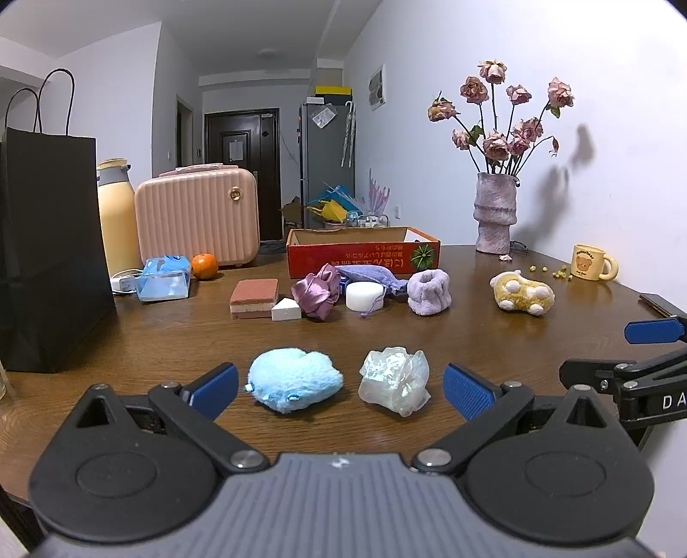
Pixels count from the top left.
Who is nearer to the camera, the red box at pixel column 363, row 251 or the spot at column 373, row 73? the red box at pixel column 363, row 251
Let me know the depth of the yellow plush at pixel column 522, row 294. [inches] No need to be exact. 18in
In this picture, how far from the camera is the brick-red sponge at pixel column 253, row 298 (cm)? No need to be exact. 47cm
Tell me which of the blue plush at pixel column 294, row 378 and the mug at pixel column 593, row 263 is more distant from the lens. the mug
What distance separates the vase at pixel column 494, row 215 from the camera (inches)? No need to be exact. 33in
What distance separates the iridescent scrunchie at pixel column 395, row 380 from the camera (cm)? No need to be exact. 26cm
